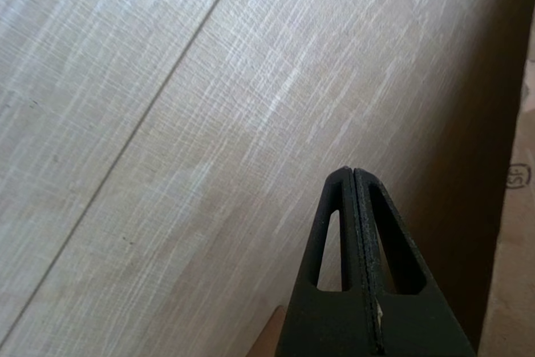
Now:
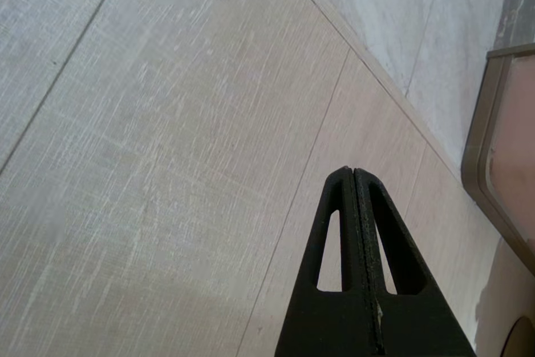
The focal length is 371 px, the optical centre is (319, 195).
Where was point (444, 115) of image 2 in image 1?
out of view
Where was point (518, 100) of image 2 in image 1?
out of view
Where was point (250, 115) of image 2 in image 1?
out of view
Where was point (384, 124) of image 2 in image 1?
out of view
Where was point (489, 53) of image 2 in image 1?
out of view
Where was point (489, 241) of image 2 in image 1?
out of view
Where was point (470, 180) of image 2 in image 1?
out of view
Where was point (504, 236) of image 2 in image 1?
out of view
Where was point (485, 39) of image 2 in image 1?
out of view
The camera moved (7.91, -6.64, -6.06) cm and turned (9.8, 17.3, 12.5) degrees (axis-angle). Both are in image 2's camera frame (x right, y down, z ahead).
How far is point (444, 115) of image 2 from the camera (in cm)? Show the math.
In image 1: out of view, so can't triangulate
Estimated depth ≈ 48.6 cm
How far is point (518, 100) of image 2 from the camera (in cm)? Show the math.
In image 1: out of view, so can't triangulate
Estimated depth ≈ 53.2 cm
